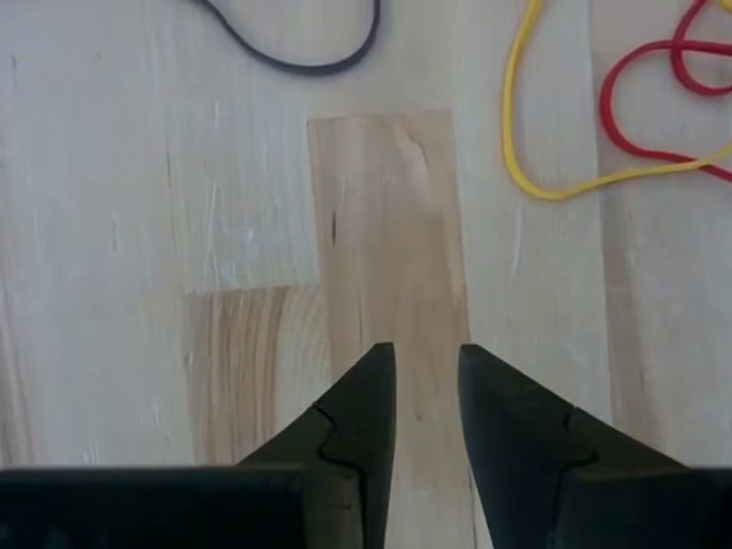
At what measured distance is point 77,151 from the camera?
0.478ft

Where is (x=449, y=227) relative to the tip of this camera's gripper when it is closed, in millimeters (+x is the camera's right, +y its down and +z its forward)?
(11, -34, 40)

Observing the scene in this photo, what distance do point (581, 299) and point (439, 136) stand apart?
0.066m

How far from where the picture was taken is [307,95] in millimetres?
146

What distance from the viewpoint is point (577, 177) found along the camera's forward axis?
0.148m

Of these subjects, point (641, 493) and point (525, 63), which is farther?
point (525, 63)

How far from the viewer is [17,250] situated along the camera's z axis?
0.482ft

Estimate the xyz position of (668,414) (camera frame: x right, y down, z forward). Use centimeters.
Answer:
(9.7, 4.5, 15.3)

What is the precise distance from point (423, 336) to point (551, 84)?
85 mm

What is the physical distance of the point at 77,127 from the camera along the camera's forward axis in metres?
0.145

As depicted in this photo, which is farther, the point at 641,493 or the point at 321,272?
the point at 321,272

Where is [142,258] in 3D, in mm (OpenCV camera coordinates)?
(-66, -5, 148)

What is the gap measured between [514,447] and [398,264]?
0.084 metres

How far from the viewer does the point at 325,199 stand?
0.484 ft

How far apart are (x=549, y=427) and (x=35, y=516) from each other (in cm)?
5.8

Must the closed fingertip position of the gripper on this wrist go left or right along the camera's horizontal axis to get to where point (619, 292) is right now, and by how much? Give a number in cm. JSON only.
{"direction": "right", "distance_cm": 6.5}

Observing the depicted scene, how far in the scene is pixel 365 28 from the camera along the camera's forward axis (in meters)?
0.145

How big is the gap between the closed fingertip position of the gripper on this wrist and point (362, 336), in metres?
0.044

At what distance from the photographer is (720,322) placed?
15.1 centimetres

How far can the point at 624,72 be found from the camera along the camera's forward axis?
147 mm

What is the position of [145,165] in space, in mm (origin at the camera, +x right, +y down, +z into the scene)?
(-64, -32, 146)

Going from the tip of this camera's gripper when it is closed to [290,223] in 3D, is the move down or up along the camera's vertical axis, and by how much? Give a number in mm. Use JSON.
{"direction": "up", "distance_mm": 35}

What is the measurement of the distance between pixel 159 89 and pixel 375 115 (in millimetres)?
63

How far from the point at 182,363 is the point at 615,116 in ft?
0.495
